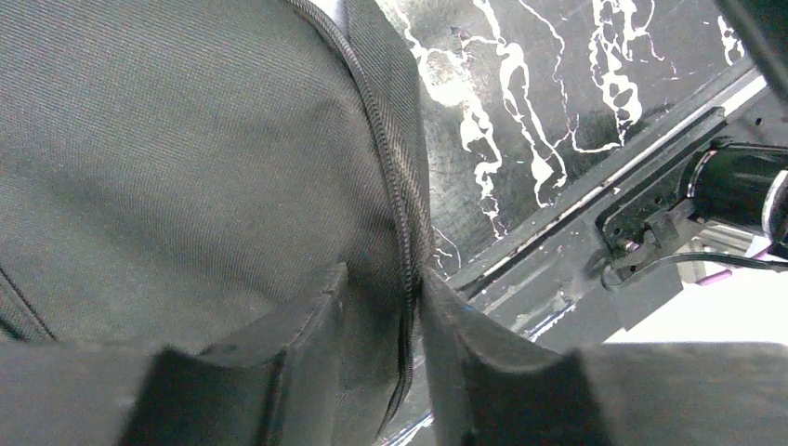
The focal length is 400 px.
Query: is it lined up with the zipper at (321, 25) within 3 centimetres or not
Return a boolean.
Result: false
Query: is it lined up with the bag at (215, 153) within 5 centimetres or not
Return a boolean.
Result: false
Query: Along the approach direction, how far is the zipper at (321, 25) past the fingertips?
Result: about 5.3 centimetres
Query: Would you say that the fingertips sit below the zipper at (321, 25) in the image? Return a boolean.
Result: true
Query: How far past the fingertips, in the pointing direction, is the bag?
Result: about 2.7 centimetres
